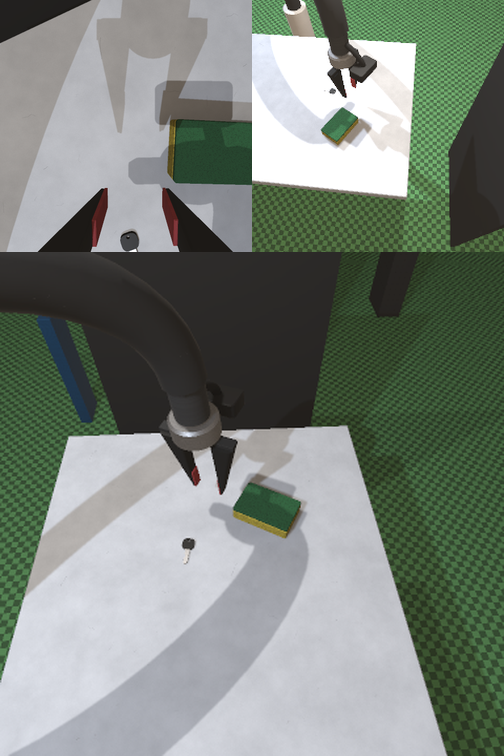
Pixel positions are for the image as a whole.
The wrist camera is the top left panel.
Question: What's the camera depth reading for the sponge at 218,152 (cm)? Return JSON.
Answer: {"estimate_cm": 14.6}

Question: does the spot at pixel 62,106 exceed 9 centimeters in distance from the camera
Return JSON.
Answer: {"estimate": true}

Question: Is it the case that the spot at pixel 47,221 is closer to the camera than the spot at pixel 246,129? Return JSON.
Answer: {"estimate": false}

